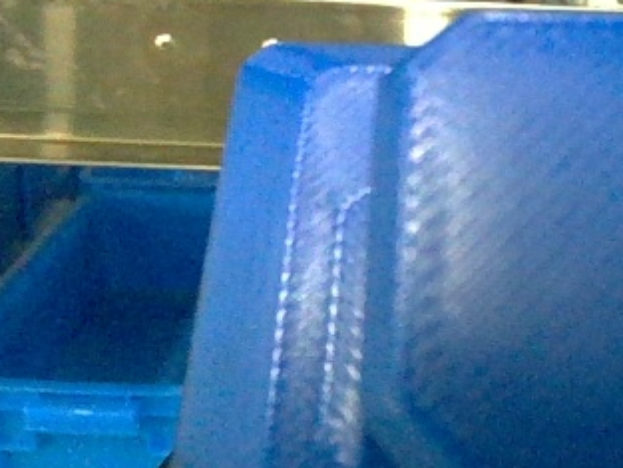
What distance is point x=582, y=142 from the camera at (centimeters)? No need to be exact.
6 centimetres
How far into the scene is point x=442, y=461, counting from the camera (centimeters)? No need to be exact.
6 centimetres
distance from camera to point x=176, y=44 (centimeters)? No need to be exact.
41 centimetres
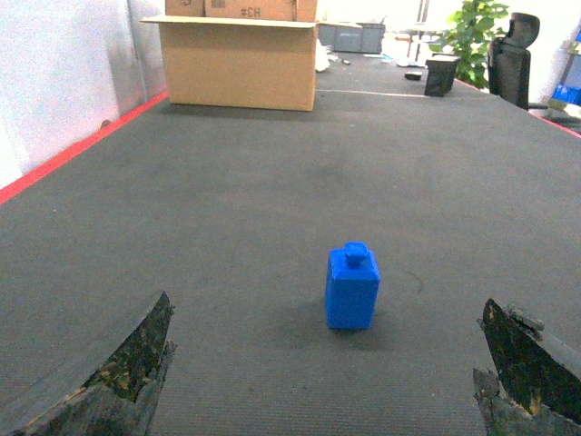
What distance is point x=302, y=158 from the camera at (centimeters)? No need to be exact.
80 centimetres
How far into the scene is point x=201, y=349, counting from the camera (centimeters)? No need to be exact.
35 centimetres
distance from camera to point x=28, y=161 (centimeters)? No need to be exact.
71 centimetres
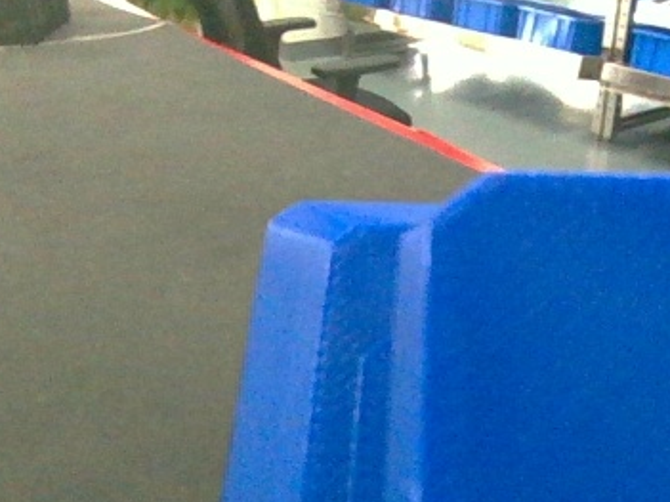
What distance is point x=222, y=237 from the camera at (centimeters)? No need to be exact.
68 centimetres
How far into the scene is point x=590, y=188, counting from the camera (centimeters)? No need to be exact.
6 centimetres
distance from camera to point x=121, y=380 (centimeters)? No need to be exact.
48 centimetres
